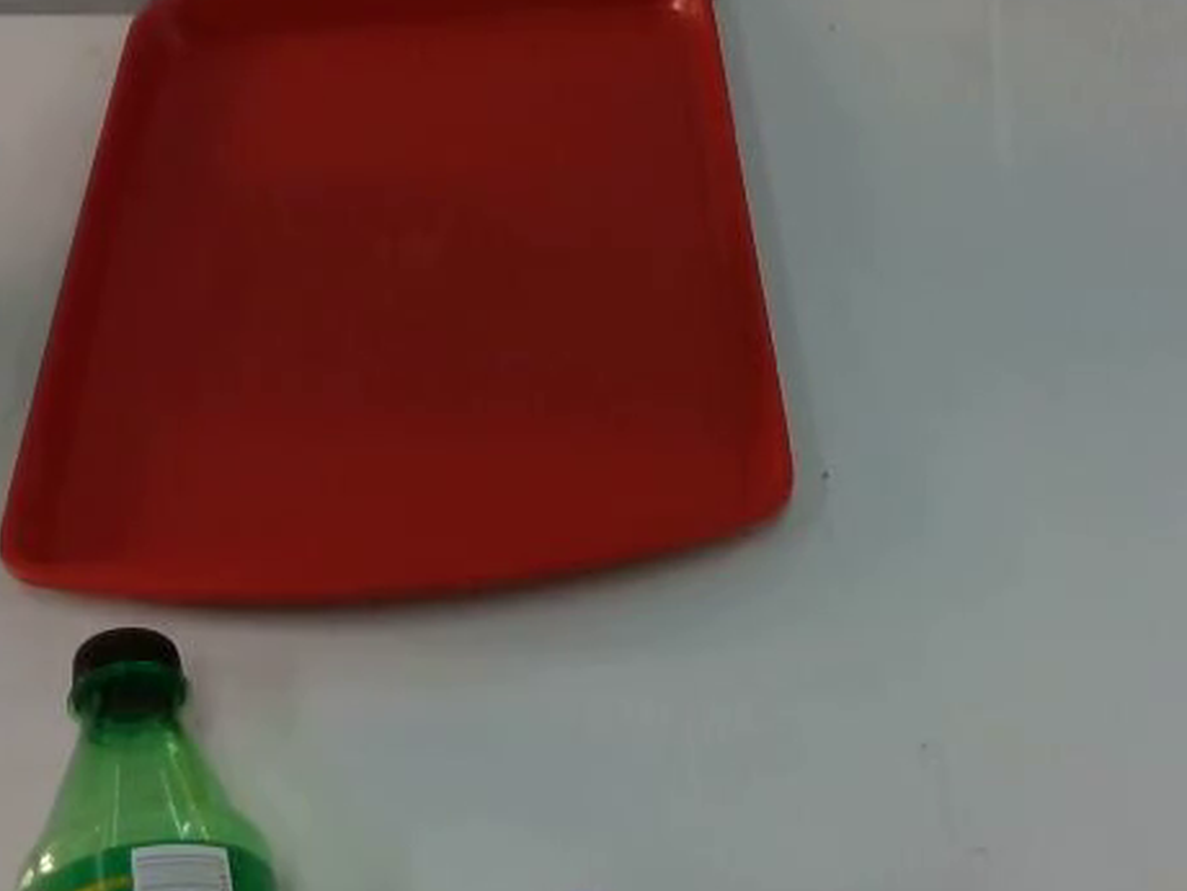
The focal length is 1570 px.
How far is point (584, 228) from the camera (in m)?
0.62
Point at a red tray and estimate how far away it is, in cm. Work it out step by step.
Location: (411, 324)
Opposite edges: (55, 321), (744, 206)
Span in pixels = sqrt((744 - 55)^2 + (321 - 206)^2) = 699 px
Physical span ≈ 26.0 cm
Distance from the camera = focal length * physical span / span in pixels = 1570 * 26.0 / 699 = 58.4 cm
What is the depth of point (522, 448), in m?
0.54
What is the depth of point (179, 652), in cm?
49.4
